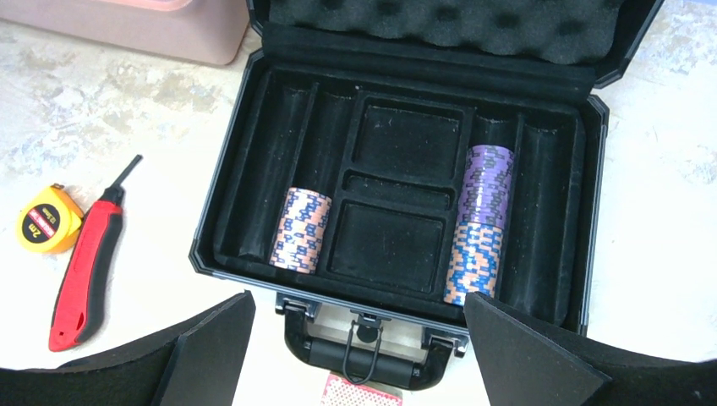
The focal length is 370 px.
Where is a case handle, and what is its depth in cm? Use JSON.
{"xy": [381, 368], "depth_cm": 30.4}
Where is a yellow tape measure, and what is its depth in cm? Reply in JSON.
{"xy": [51, 217], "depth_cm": 35.6}
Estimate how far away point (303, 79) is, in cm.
35.5
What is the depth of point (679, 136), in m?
0.34
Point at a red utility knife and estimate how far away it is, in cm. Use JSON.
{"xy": [78, 316], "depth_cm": 33.5}
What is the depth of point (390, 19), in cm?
32.1
